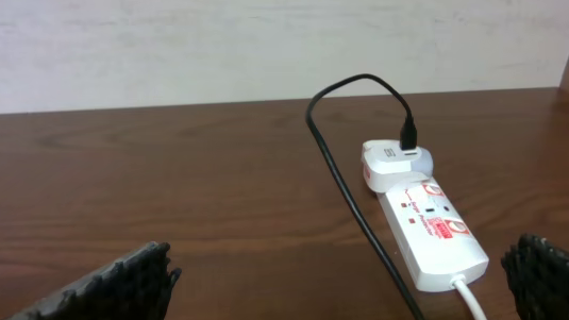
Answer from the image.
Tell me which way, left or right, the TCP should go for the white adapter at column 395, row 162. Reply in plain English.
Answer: The white adapter at column 395, row 162 lies to the gripper's right.
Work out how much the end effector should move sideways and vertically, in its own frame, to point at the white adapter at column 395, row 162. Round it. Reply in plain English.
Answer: Aligning the claw with the white adapter at column 395, row 162 in gripper coordinates takes 7 centimetres right and 9 centimetres down.
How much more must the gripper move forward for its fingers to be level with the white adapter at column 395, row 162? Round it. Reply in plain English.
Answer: To be level with the white adapter at column 395, row 162, the gripper must still advance 25 centimetres.
